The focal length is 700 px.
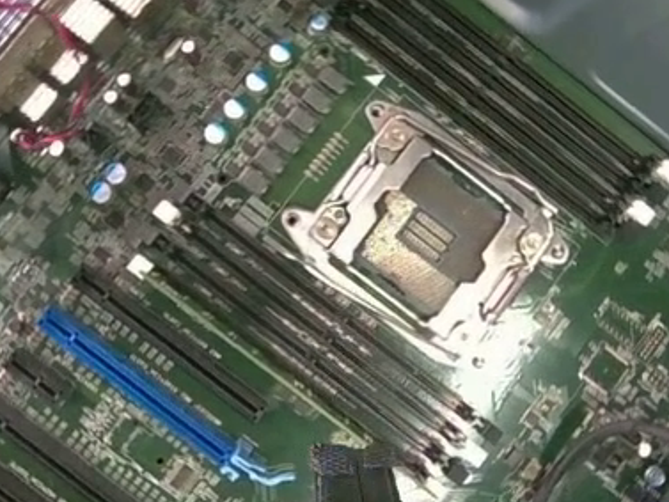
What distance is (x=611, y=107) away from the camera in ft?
0.96

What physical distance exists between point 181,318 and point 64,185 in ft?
0.23

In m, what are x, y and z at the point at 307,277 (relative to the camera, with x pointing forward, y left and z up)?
(0.283, 0.011, -0.010)

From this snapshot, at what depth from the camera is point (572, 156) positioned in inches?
11.47

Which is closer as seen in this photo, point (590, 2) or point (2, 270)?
point (590, 2)

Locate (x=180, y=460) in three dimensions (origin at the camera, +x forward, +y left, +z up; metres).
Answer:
(0.279, 0.061, -0.082)

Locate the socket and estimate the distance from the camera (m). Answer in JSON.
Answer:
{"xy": [428, 229], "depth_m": 0.285}

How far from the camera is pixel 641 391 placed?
294mm

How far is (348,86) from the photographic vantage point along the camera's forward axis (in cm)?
28.4

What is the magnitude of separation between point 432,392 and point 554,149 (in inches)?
4.39

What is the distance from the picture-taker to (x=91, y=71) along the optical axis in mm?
275

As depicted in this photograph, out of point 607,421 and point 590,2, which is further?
point 607,421

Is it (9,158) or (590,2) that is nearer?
(590,2)

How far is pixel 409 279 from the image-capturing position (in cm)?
28.3

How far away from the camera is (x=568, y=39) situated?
27.4 centimetres

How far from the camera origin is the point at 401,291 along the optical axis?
0.28 meters

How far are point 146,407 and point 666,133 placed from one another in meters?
0.23

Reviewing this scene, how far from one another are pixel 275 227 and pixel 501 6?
0.13m
